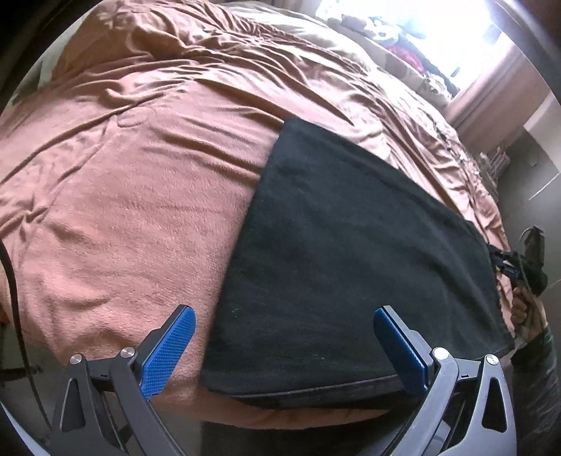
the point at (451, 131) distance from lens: 76.6 centimeters
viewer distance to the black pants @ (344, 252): 17.5 centimeters
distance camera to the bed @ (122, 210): 14.5 centimeters
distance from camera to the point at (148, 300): 12.2 centimeters
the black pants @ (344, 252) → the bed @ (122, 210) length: 19.4 centimeters
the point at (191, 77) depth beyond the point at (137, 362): 22.5 centimeters
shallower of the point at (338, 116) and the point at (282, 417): The point at (282, 417)
